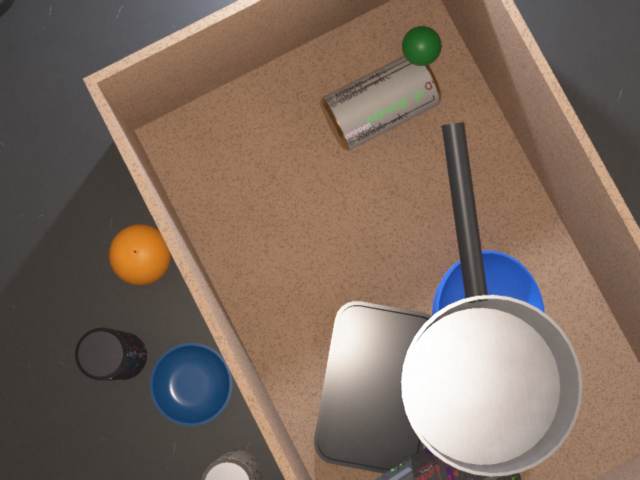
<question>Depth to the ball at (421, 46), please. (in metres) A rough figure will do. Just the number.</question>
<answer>1.2</answer>
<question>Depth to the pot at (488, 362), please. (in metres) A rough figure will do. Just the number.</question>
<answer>1.2</answer>
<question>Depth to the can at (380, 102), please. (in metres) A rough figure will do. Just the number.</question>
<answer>1.3</answer>
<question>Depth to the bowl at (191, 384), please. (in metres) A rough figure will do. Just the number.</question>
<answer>1.3</answer>
